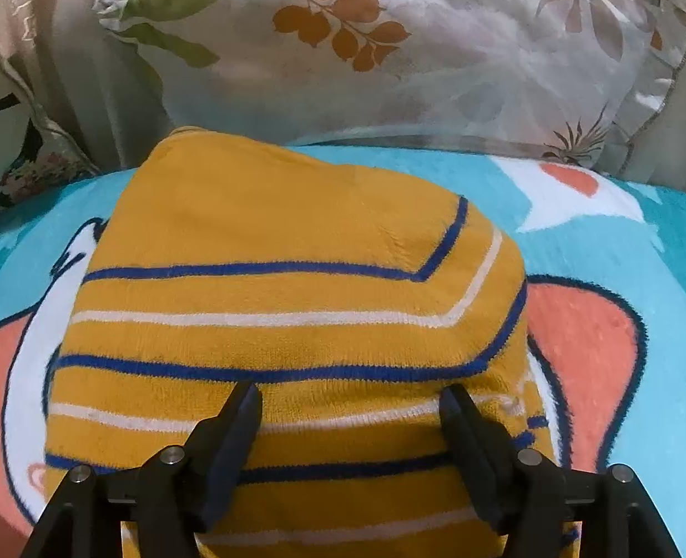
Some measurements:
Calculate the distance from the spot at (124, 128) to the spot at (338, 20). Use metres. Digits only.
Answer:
0.254
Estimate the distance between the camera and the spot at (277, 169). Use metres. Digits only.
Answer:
0.191
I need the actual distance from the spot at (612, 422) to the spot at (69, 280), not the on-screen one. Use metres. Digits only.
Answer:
0.360
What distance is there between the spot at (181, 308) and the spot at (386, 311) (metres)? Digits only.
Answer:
0.076
